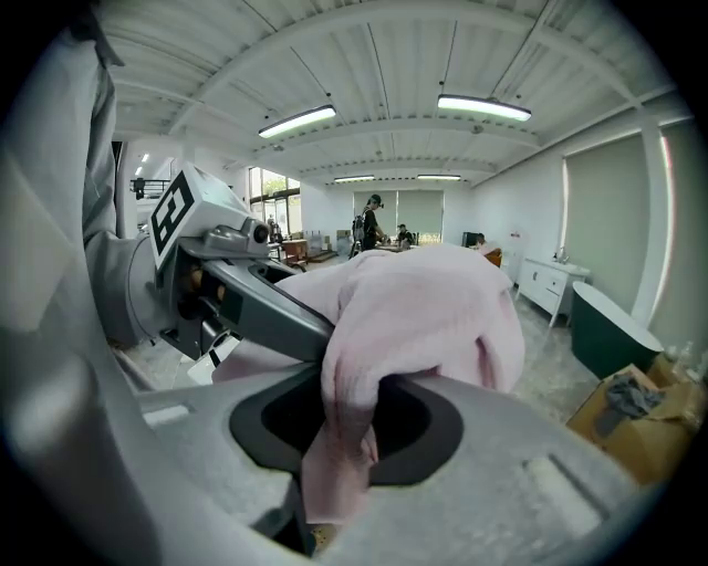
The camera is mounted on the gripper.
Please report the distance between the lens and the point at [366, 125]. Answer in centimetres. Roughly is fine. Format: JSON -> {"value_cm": 198}
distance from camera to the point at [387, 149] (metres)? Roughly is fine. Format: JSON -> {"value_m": 2.96}
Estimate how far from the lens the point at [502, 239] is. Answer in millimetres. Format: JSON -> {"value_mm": 2994}
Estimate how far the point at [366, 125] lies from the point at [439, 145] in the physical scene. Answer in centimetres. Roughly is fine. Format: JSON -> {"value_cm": 162}
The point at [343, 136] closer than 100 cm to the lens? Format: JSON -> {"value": false}
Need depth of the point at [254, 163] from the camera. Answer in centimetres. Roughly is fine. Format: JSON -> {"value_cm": 276}
